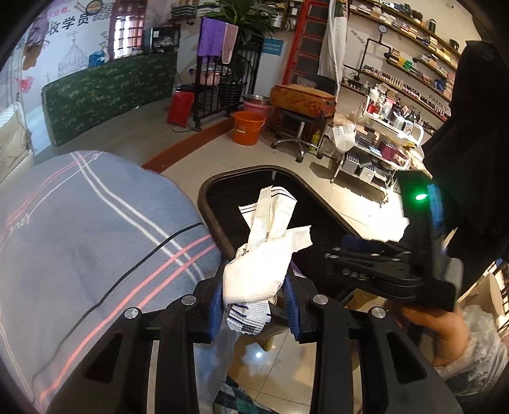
Q1. How wide does the orange bucket measure? Roughly is fine. Tell me briefly.
A1. Looks like 26 cm.

Q2. what is distance of the crumpled white wrapper to the camera
Roughly is fine. Tell me briefly.
A2. Maybe 10 cm.

Q3. Which is closer: the black tub, the orange bucket? Tell me briefly.
A3. The black tub.

